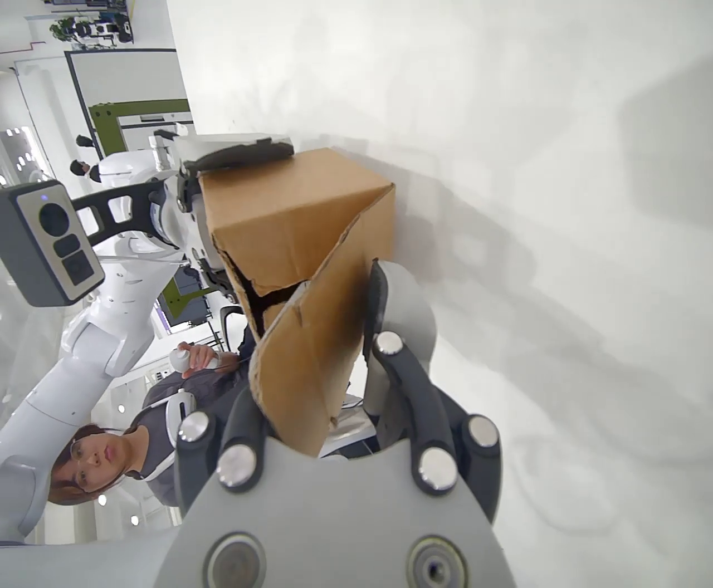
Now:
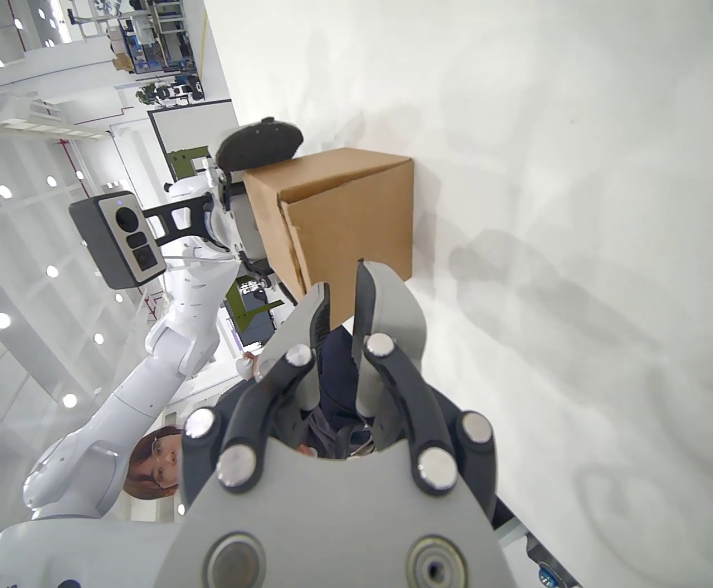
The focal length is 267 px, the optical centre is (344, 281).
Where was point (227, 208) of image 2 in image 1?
[188, 208]
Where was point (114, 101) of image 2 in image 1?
[22, 34]
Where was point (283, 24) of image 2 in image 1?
out of view
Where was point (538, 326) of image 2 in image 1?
[528, 376]
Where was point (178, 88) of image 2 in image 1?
[102, 26]
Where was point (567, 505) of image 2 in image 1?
[524, 514]
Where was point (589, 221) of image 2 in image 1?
[601, 305]
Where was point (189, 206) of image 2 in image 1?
[131, 195]
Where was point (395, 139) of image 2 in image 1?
[402, 167]
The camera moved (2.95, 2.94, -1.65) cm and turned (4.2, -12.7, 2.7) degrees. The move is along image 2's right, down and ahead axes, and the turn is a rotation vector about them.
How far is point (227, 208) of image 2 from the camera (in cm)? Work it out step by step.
In image 1: (188, 208)
Lens distortion: small
With the camera's turn undone = (188, 208) rotated by (-4.2, 12.7, -2.7) degrees = (259, 240)
Disparity in x = 259 − 227 = 32 px
Pixels from centre = 259 − 344 = -85 px
Depth = (focal length × move right − pixels from centre × move ahead) / disparity = (267 × 2.95 − (-85) × (-1.65)) / 32 = (787.65 − 140.25) / 32 = 647.4 / 32 = 20.2 cm
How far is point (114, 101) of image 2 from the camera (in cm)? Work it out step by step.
In image 1: (22, 34)
Lens distortion: too large to triangulate
Estimated depth ≈ 479.0 cm
